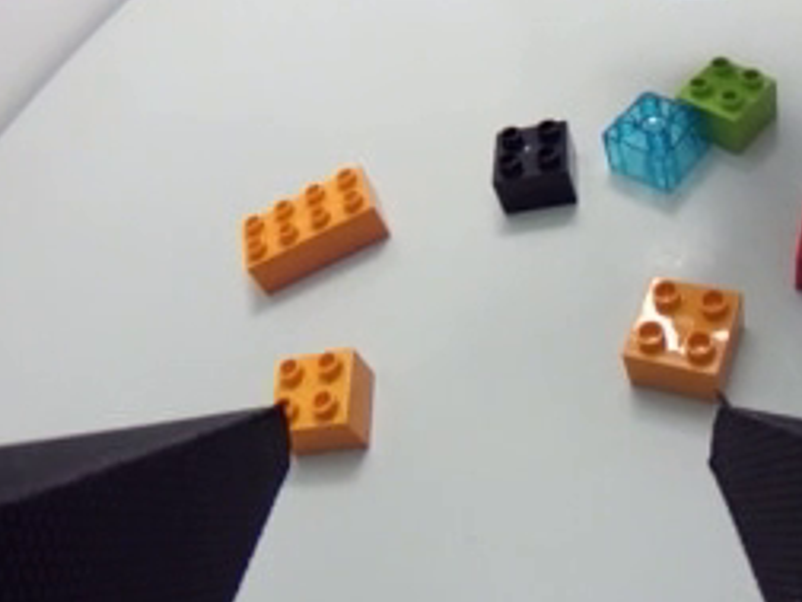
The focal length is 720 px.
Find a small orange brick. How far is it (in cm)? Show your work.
Pixel: (319, 383)
Opposite edges: (320, 354), (332, 449)
Span in pixels = √((332 - 320)² + (449 - 354)²) = 96 px
Real span ≈ 3.4 cm
Distance = focal length · real span / span in pixels = 720 · 3.4 / 96 = 25.5 cm
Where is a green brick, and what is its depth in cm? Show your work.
Pixel: (730, 93)
Opposite edges: (701, 71), (760, 130)
Span in pixels = √((760 - 701)² + (130 - 71)²) = 83 px
Real span ≈ 3.4 cm
Distance = focal length · real span / span in pixels = 720 · 3.4 / 83 = 29.5 cm
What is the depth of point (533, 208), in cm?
29.8
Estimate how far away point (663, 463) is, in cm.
21.1
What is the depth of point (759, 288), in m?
0.241
